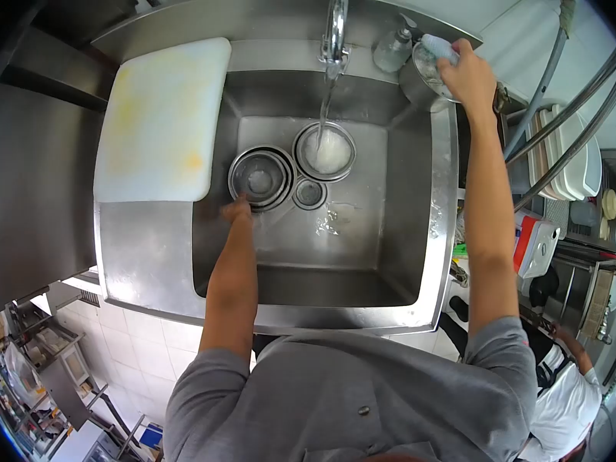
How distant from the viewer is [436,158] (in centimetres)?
45.6

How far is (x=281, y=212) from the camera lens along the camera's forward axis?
2.530ft

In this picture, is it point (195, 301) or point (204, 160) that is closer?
point (204, 160)

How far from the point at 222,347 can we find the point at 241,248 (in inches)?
8.42

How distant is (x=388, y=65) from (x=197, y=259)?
609 mm

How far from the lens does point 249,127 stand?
2.374 ft

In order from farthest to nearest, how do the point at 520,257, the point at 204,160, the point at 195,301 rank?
the point at 520,257 > the point at 195,301 > the point at 204,160

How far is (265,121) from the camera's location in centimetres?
72.9

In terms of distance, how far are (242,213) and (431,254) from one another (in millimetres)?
447

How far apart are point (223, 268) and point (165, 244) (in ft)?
0.584

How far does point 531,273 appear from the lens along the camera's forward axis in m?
0.608

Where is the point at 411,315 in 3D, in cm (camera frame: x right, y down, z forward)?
(24.6, 19.8, 49.6)

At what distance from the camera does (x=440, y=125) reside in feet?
1.465

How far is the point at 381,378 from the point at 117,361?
2584 mm

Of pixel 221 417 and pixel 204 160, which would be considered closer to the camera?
pixel 221 417

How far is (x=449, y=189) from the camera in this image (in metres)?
0.468

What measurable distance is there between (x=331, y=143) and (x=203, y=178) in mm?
419

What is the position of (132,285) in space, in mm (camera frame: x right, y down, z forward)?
(-440, 132, 460)

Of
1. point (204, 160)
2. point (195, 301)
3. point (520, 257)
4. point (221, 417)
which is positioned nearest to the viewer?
point (221, 417)

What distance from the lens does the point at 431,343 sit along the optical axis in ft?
4.528

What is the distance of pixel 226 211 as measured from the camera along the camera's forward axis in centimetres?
56.3

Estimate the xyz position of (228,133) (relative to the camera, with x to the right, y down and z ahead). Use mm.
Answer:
(-238, -293, 634)
